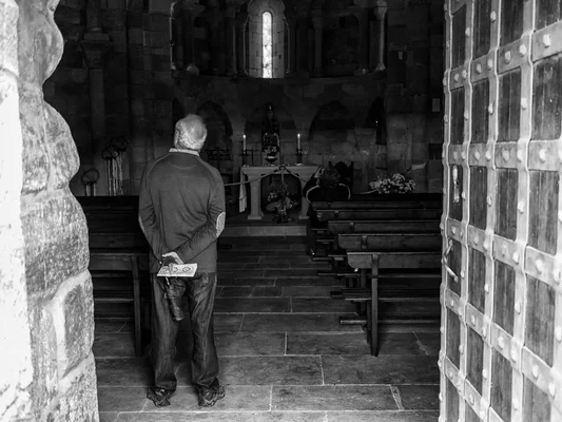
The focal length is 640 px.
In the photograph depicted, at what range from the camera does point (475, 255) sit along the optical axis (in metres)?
2.51

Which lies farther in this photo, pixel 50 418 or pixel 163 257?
pixel 163 257

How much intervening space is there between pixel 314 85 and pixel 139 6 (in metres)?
4.86

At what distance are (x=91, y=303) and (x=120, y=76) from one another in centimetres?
959

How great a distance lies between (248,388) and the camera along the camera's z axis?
13.6 ft

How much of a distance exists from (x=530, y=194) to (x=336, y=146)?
13571 mm

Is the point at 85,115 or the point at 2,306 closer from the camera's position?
the point at 2,306

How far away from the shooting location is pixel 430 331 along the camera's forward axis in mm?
5280

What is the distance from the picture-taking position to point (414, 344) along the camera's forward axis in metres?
5.01

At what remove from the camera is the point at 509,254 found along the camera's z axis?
2117 millimetres

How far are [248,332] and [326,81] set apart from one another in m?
10.4

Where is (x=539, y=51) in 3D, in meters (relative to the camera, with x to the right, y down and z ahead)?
(0.77, -0.47, 1.89)

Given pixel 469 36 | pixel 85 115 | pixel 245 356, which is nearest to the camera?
pixel 469 36

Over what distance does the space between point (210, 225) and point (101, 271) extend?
3.06m

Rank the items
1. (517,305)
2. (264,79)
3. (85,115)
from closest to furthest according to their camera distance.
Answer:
(517,305) < (85,115) < (264,79)

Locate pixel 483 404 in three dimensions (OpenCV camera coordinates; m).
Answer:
(0.76, 0.73, 2.40)

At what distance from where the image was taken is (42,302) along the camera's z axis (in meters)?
1.91

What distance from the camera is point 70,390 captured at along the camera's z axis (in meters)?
2.11

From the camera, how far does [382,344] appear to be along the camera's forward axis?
16.4 ft

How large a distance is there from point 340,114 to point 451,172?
12932 mm

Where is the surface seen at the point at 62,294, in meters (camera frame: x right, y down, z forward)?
(-0.70, 0.27, 2.05)

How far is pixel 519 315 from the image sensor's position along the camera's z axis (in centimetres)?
206

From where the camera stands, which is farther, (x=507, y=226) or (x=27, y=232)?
(x=507, y=226)
